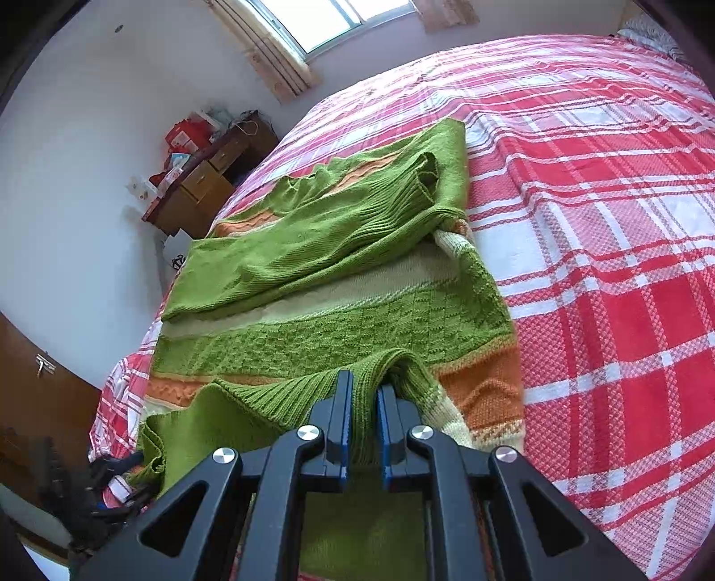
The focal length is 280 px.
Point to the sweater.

(339, 286)

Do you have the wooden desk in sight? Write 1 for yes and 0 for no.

1

